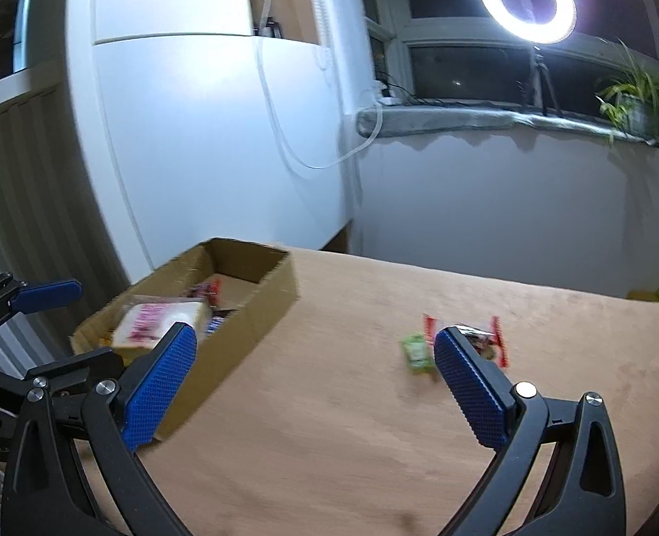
How much extra depth does the surface at <395, 4> have over the surface at <490, 262>?
0.225 meters farther.
How far does the surface at <414, 26> lie from the point of view of this shot?
I'd estimate 0.991 meters.
Let me know the depth of the surface at <299, 145>.
Approximately 0.590 meters.
Judging by depth only, is the surface at <415, 335> nearer to the viewer than the surface at <387, 99>? (yes/no)
Yes
If you stretched a string from the surface at <415, 335> straight to the surface at <387, 99>, how long would it be?
My estimate is 0.904 meters.
